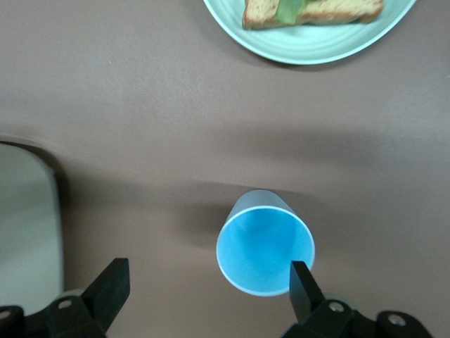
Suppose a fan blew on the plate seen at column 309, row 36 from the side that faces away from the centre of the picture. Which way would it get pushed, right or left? left
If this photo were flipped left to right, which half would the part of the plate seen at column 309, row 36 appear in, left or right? left
